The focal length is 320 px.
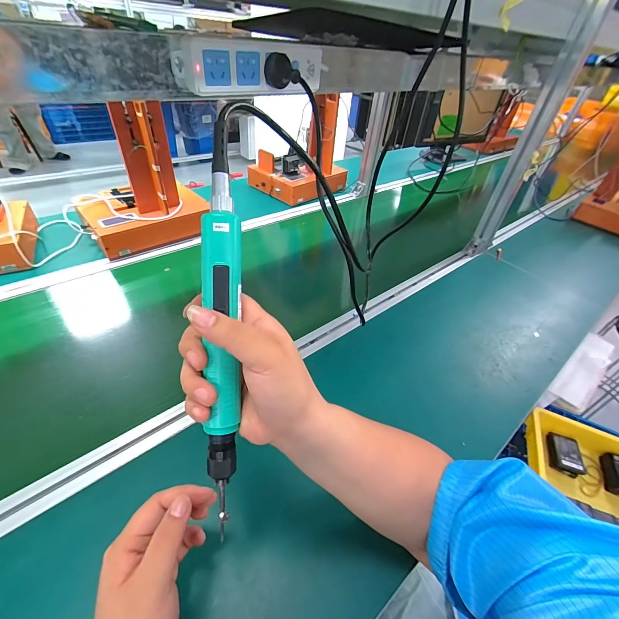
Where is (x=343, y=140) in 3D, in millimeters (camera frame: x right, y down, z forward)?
(236, -1167, 2198)

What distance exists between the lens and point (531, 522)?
25.5 centimetres

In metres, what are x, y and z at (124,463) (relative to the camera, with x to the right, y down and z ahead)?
(-0.233, 0.194, 0.401)

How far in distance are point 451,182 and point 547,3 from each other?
2.519ft

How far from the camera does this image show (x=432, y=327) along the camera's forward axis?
2.207ft

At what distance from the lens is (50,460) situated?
429 millimetres

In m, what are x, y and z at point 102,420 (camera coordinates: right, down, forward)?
(-0.313, 0.167, 0.482)

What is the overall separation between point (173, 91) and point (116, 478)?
1.561 feet

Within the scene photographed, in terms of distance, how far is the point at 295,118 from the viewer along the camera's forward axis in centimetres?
102.1

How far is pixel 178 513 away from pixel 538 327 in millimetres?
725

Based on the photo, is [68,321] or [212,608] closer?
[212,608]

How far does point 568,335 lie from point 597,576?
0.594 m

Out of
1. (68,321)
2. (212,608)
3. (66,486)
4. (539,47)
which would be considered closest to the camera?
(212,608)

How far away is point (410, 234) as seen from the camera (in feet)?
4.479

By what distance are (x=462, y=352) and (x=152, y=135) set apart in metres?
0.763

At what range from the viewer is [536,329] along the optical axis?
0.662 meters

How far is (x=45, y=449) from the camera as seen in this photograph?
1.456 feet

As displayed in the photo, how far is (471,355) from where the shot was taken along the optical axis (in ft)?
1.967

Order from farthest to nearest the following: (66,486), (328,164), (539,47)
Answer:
(328,164) → (539,47) → (66,486)

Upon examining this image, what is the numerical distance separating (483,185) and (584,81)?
761 mm

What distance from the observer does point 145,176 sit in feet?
2.357

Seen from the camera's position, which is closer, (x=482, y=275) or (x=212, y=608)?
(x=212, y=608)

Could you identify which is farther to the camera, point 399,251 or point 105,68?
point 399,251
